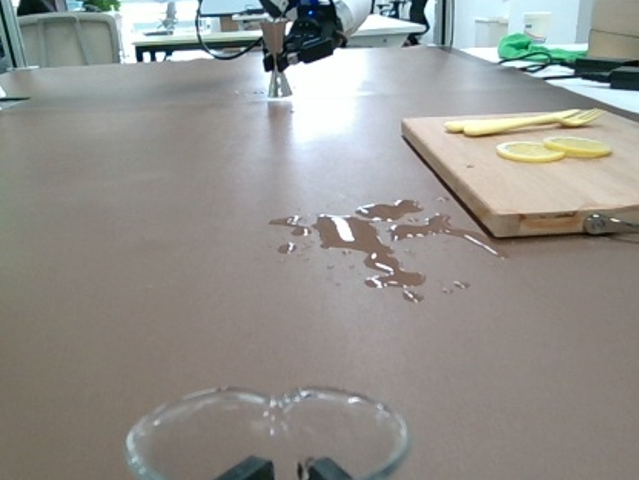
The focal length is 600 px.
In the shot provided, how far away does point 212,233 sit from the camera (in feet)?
1.409

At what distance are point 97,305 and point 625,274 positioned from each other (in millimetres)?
302

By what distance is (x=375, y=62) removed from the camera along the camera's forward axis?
1386 mm

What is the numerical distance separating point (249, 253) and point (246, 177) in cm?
17.8

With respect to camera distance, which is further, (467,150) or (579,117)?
(579,117)

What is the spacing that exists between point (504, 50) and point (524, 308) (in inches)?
50.42

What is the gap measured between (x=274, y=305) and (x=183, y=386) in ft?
0.261

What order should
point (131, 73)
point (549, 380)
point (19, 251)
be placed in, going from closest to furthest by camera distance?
point (549, 380)
point (19, 251)
point (131, 73)

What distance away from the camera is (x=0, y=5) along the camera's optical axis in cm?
159.0

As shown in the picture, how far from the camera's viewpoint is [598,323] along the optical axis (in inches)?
11.35

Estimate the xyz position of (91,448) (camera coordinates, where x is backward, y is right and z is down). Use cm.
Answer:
(-22.6, -8.7, 8.0)

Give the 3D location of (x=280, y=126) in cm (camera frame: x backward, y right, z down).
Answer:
(-76.9, -4.9, -14.4)

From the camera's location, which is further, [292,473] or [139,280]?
[139,280]

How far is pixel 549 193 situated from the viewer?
0.420 metres

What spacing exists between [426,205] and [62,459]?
32.0cm

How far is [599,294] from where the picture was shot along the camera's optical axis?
1.039 feet

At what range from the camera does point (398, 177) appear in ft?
1.749

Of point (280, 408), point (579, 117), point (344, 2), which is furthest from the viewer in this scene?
point (344, 2)

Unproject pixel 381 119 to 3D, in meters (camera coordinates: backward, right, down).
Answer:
(-0.781, 0.082, -0.157)

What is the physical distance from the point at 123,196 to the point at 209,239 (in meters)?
0.145

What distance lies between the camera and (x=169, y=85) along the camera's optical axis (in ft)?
3.854

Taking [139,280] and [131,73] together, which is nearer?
[139,280]

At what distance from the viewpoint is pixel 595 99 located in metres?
0.878
